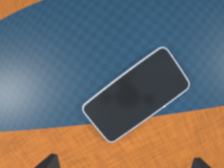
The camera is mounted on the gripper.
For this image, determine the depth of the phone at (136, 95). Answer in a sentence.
The range from the camera to the phone at (136, 95) is 20.0 cm.

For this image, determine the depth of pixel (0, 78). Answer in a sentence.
The range from the camera to pixel (0, 78) is 23.1 cm.

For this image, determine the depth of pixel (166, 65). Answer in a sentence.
The range from the camera to pixel (166, 65) is 19.2 cm.

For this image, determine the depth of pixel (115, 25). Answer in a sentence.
The range from the camera to pixel (115, 25) is 20.4 cm.

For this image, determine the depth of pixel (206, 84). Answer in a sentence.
The range from the camera to pixel (206, 84) is 19.5 cm.

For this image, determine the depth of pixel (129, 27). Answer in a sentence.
The range from the camera to pixel (129, 27) is 20.2 cm.

